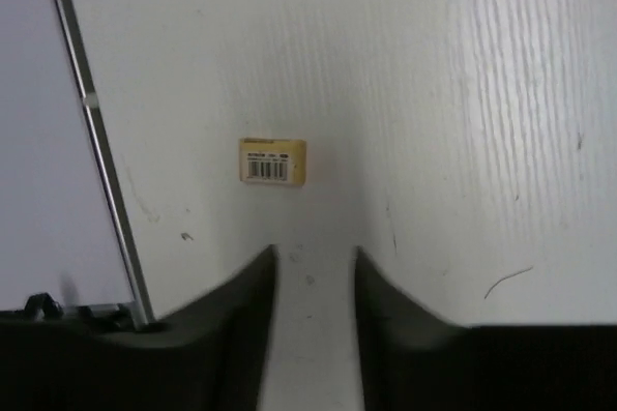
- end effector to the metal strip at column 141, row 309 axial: 3 cm.
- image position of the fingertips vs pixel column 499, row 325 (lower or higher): Higher.
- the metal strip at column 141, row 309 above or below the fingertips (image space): Below.
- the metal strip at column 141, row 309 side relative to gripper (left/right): Left.
